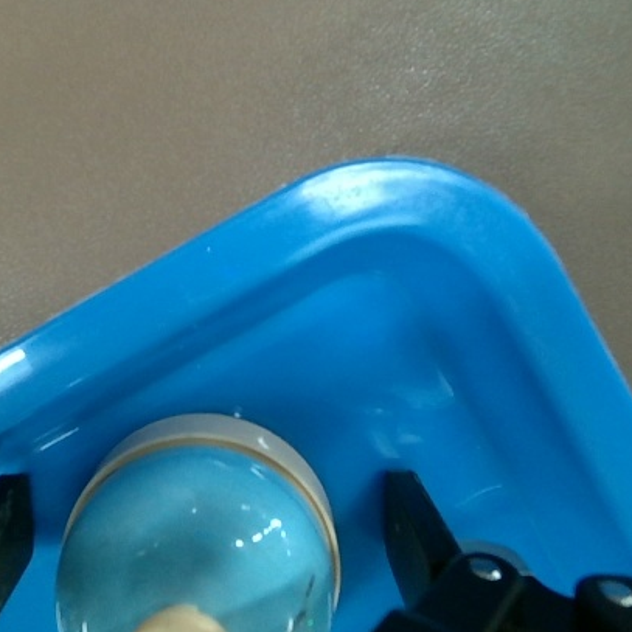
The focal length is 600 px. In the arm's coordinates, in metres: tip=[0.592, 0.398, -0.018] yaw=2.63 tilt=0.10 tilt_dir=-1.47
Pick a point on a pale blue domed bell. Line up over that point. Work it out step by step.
Pale blue domed bell: pixel (215, 496)
Where the gripper would land: (207, 483)
Offset right in the picture ≈ 0.008 m
Offset up in the picture ≈ 0.017 m (as if seen from straight overhead; perspective puts the point's pixel below the landing spot)
Picture right, in the arm's axes = (cos(yaw), sin(yaw)) = (cos(2.63), sin(2.63)) = (-0.872, 0.490)
Picture up, in the arm's axes = (-sin(yaw), cos(yaw)) = (-0.490, -0.872)
Move = offset right × picture right + offset up × picture up = 0.008 × (-0.872, 0.490) + 0.017 × (-0.490, -0.872) = (-0.015, -0.011) m
Target = tip + move = (0.592, 0.398) + (-0.015, -0.011) = (0.577, 0.387) m
Distance to move = √((-0.015)² + (-0.011)²) = 0.019 m
Lined up before the move (within 0.02 m)? 0.019 < 0.02, so yes
